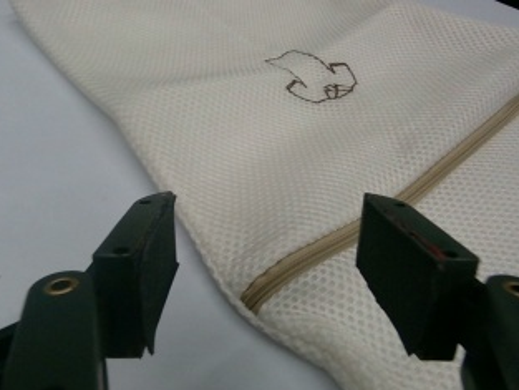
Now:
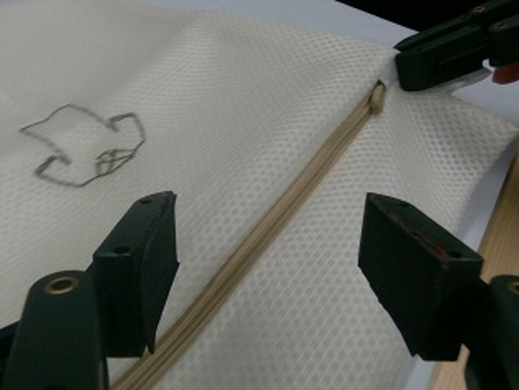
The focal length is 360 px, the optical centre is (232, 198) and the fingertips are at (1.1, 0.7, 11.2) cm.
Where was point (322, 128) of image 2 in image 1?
[504, 93]
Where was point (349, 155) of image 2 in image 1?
out of view
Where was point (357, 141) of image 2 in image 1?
out of view
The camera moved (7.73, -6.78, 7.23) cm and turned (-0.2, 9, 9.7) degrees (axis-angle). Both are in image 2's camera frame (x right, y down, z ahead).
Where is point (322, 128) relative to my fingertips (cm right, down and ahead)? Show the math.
Same point in image 1: (504, 93)
Lens distortion: small
With the camera's turn undone = (504, 93) rotated by (0.2, -9, -9.7) degrees = (406, 66)
Disparity in x = 406 - 322 = 84 px
Pixels from centre = 406 - 232 = 174 px
Depth = (focal length · move right - pixels from centre · move ahead) / disparity = (360 · 7.73 - 174 · 7.23) / 84 = (2782.8 - 1258.02) / 84 = 1524.78 / 84 = 18.2 cm
Right of the camera = (x - centre x) · depth / focal length = (322 - 232) · 18.2 / 360 = 4.5 cm
Down from the camera = (y - centre y) · depth / focal length = (128 - 198) · 18.2 / 360 = -3.5 cm
From the fingertips = (right, down, depth) - fingertips = (4.5, -3.5, 18.2) - (1.1, 0.7, 11.2) = (3.4, -4.2, 7.0) cm
Is that point where the fingertips would close? no
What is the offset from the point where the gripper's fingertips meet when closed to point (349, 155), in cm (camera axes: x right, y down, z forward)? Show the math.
Same point in image 1: out of view, so can't triangulate
Depth by eye ≈ 17.6 cm
Right of the camera = (x - centre x) · depth / focal length = (349 - 232) · 17.6 / 360 = 5.7 cm
Down from the camera = (y - centre y) · depth / focal length = (155 - 198) · 17.6 / 360 = -2.1 cm
From the fingertips = (right, down, depth) - fingertips = (5.7, -2.1, 17.6) - (1.1, 0.7, 11.2) = (4.6, -2.8, 6.4) cm
Is that point where the fingertips would close? no
